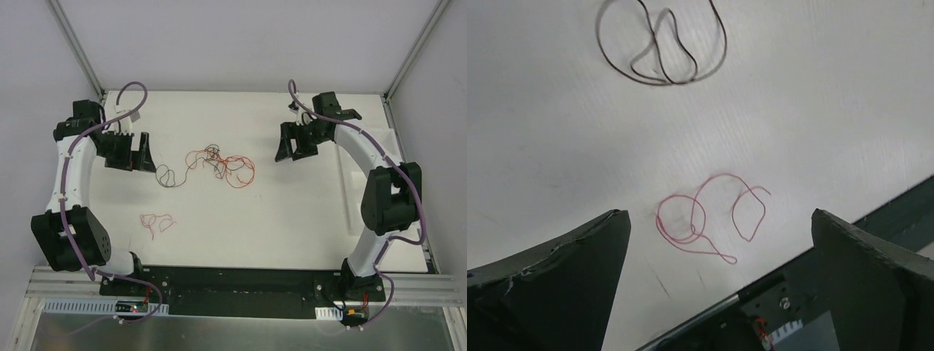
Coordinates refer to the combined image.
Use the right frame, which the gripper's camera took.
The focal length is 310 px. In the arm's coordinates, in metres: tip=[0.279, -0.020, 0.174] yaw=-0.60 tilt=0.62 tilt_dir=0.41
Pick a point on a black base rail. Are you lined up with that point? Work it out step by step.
Black base rail: pixel (920, 183)
Going straight down, the gripper lands at: (657, 136)
Error right in the image ≈ 0.371 m
Error up in the image ≈ -0.098 m
Image right, in the arm's axes = (cos(yaw), sin(yaw)) = (cos(-0.60), sin(-0.60)) = (0.825, -0.565)
Image up, in the arm's axes = (-sin(yaw), cos(yaw)) = (0.565, 0.825)
Move = error right * image right + error up * image up = 0.371 * (0.825, -0.565) + (-0.098) * (0.565, 0.825) = (0.251, -0.290) m
Target = tip + move = (0.279, -0.020) + (0.251, -0.290) = (0.530, -0.310) m
Distance to move = sqrt(0.251^2 + (-0.290)^2) = 0.384 m
Lined up (within 0.02 m)? 0.384 >= 0.02, so no
